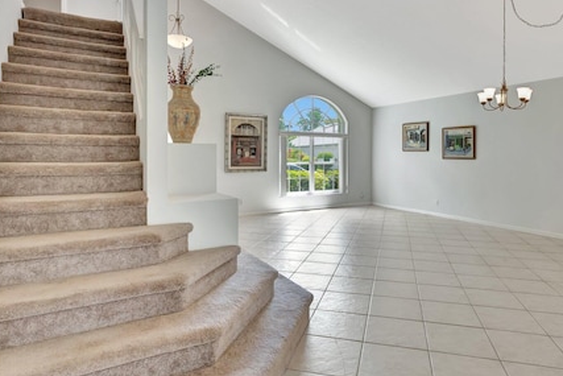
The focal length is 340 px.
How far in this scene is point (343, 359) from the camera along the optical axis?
2.08 meters

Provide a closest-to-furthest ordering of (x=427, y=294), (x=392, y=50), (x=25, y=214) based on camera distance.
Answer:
(x=25, y=214) → (x=427, y=294) → (x=392, y=50)

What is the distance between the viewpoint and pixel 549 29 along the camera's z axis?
3641 millimetres

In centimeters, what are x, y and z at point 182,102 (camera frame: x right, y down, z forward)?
(-75, -68, 268)

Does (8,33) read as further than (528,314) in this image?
Yes

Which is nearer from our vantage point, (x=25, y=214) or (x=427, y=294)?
(x=25, y=214)

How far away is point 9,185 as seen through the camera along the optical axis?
216 centimetres

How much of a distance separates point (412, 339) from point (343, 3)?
4.25 meters

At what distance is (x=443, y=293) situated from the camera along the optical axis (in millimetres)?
2960

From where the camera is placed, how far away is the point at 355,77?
6920 mm

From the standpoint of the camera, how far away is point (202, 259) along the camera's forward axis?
2.12 metres

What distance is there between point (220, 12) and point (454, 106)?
16.2 feet

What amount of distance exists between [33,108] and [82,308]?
1643 millimetres

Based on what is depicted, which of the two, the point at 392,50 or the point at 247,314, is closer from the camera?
the point at 247,314

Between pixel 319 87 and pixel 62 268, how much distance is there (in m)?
6.74

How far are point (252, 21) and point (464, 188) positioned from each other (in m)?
5.14

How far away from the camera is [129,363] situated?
60.1 inches

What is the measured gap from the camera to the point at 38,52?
301cm

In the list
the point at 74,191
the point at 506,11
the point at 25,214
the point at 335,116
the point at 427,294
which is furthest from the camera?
the point at 335,116

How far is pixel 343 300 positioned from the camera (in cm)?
288

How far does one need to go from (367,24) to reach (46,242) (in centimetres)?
472

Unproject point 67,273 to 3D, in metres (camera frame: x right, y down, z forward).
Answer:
(-1.03, 0.41, 1.84)

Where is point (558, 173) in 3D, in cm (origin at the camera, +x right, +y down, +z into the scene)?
(411, -22, 474)
